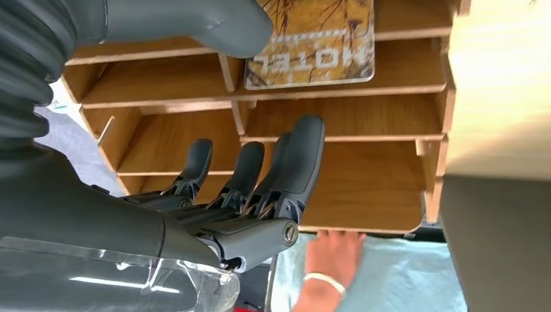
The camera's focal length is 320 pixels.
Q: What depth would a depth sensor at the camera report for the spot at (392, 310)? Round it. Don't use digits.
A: Forty-nine centimetres.
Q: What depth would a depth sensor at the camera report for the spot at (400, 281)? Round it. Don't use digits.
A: Fifty-one centimetres.
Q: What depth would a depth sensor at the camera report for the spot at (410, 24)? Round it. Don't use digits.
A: Thirteen centimetres.
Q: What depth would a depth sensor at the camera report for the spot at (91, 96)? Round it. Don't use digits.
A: Nineteen centimetres.
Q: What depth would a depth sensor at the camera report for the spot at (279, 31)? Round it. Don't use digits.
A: Fourteen centimetres.
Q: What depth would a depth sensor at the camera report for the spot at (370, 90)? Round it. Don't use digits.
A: Fourteen centimetres.
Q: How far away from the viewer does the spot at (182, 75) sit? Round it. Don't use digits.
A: Eighteen centimetres.
